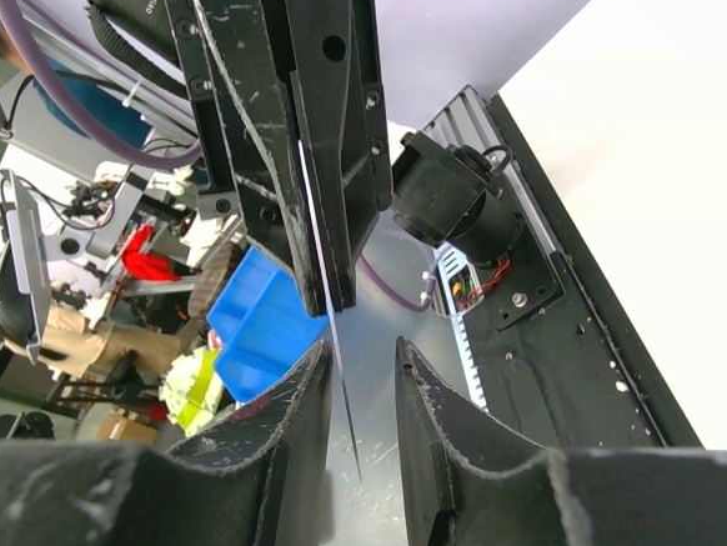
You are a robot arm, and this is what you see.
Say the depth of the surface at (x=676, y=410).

approximately 0.307 m

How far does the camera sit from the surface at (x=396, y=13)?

approximately 0.639 m

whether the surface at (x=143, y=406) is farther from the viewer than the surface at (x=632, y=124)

yes

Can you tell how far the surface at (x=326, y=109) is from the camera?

approximately 0.146 m

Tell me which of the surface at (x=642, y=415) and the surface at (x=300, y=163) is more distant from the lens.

the surface at (x=642, y=415)

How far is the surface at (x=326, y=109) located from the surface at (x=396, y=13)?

approximately 0.574 m

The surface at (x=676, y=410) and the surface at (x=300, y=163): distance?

approximately 0.302 m

